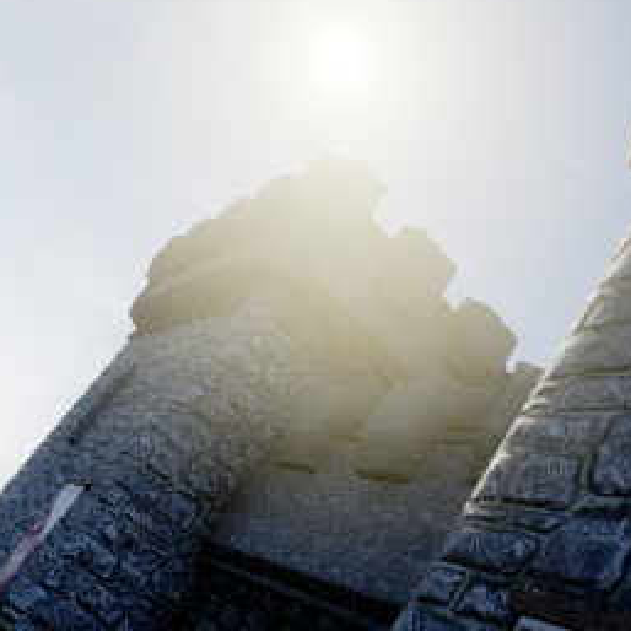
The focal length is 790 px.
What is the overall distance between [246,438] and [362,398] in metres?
3.05

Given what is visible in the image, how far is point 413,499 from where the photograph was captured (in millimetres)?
11636

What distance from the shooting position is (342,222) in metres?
17.8

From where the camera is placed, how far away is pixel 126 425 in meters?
18.0

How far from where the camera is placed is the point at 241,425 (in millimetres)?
16894

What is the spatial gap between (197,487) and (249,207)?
7.57 meters

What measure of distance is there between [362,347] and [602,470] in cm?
1226

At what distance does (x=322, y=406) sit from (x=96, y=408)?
8235 mm

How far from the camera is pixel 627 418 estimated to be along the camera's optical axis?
243 inches

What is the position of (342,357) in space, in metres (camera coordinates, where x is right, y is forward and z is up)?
(0.68, 18.33, -1.06)

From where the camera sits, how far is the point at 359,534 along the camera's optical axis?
12018 millimetres

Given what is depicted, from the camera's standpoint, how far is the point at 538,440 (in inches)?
267

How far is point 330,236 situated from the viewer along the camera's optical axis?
17.8m

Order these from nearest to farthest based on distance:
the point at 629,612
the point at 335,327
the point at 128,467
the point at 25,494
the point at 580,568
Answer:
1. the point at 629,612
2. the point at 580,568
3. the point at 128,467
4. the point at 335,327
5. the point at 25,494

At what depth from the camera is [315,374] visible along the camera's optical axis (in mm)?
17929

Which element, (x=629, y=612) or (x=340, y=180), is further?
(x=340, y=180)

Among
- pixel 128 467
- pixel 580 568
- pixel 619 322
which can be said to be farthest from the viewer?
pixel 128 467

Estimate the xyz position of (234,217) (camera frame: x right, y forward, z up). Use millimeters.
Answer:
(-2136, 22224, 2537)

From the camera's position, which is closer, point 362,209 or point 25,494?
point 362,209

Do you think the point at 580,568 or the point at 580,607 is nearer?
the point at 580,607

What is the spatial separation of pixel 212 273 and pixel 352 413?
7094mm

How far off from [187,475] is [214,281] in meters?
5.76

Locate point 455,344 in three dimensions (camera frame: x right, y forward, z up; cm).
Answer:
(346, 1905, -80)
